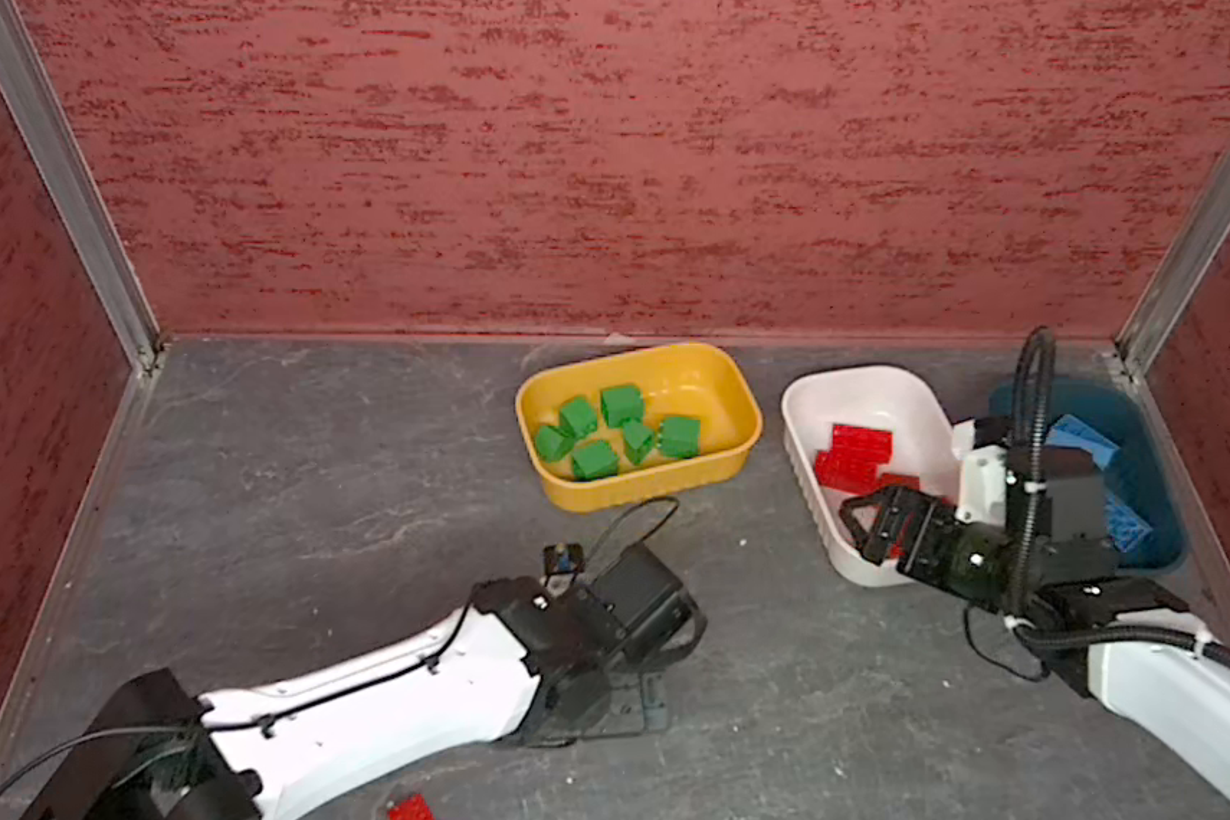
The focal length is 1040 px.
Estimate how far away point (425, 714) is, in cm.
53.4
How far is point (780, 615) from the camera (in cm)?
101.5
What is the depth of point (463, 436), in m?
1.16
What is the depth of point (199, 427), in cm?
116.5
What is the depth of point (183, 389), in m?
1.20
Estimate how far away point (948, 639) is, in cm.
99.7
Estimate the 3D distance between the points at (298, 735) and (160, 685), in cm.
6.7
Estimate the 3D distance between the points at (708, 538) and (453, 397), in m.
0.34
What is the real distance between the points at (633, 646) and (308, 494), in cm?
54.2
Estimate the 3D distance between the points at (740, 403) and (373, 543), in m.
0.41
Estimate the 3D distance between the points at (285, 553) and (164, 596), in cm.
12.2
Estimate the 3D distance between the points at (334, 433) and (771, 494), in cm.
48.4
